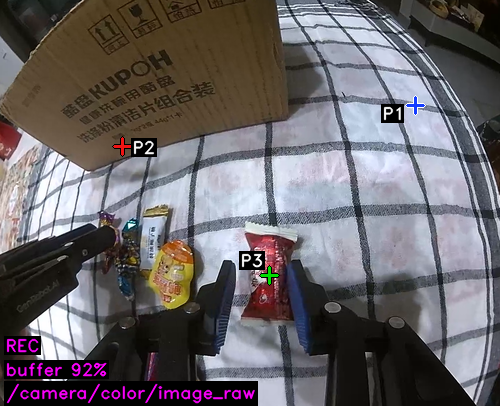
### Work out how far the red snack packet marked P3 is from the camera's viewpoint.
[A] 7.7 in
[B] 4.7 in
B

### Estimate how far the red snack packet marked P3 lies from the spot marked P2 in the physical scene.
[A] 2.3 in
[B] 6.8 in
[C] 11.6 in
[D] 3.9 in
B

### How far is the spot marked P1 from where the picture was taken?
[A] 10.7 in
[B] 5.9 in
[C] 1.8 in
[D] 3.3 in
B

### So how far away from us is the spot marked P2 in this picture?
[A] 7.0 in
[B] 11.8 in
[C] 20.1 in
A

